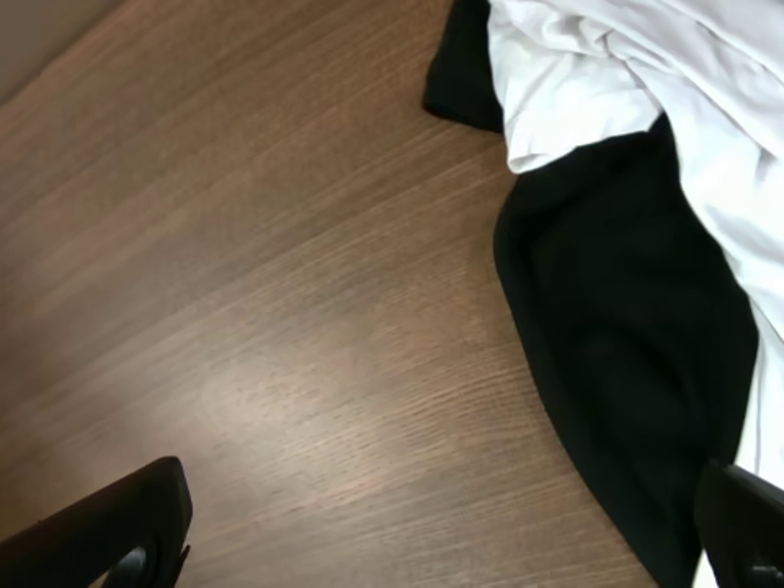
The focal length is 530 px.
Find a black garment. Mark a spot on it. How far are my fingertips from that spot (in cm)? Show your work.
Where the fingertips would meet: pixel (452, 487), depth ≈ 9.5 cm
Black garment: pixel (628, 301), depth ≈ 24.4 cm
Ahead = object depth - fingertip depth = 24.4 - 9.5 = 14.9 cm
Right of the fingertips ≈ 8.0 cm
Down from the fingertips ≈ -3.1 cm
Straight-line distance = √(ahead² + right² + down²) = √(14.9² + 8.0² + (-3.1)²) = 17.2 cm
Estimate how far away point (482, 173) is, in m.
0.285
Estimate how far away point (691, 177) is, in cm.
22.5
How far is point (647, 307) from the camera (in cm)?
24.2
